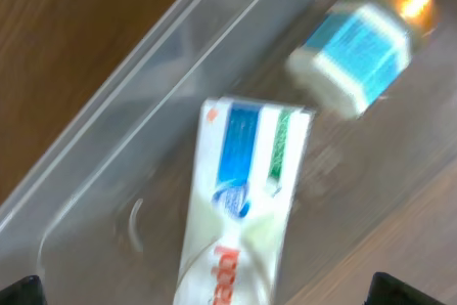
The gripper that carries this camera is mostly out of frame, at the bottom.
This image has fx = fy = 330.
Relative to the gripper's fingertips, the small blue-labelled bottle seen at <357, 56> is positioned 2.5 inches right, 2.2 inches up and 3.0 inches forward.
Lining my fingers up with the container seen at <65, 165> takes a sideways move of 3.6 inches left.
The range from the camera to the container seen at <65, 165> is 8.3 inches.
